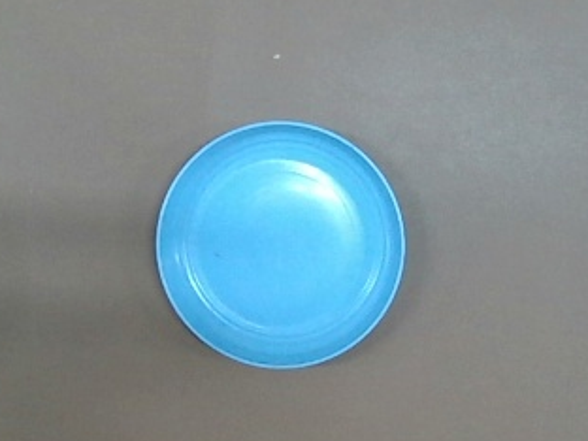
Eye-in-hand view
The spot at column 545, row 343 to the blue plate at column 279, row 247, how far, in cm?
approx. 23.2 centimetres

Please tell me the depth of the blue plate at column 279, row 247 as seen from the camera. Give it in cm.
approx. 59.3 centimetres

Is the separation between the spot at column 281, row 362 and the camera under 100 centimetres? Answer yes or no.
yes

